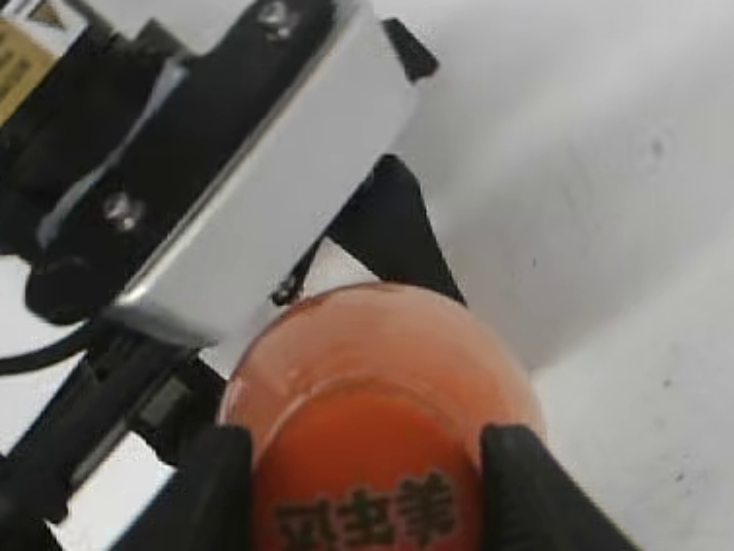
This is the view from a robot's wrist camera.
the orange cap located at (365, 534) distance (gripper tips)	0.7 centimeters
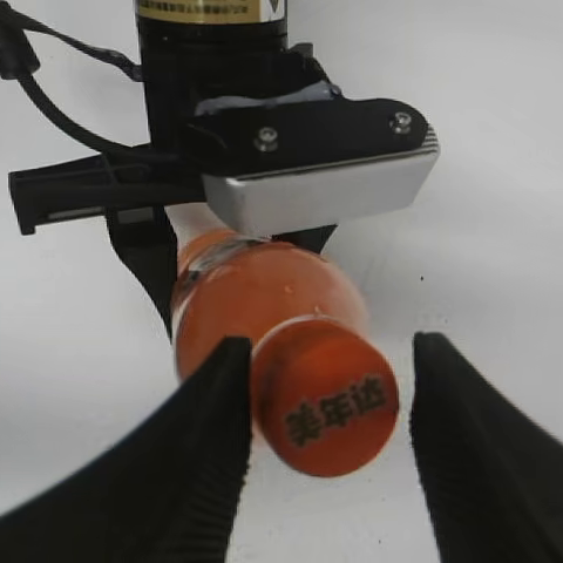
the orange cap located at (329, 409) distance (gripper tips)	0.8 centimeters
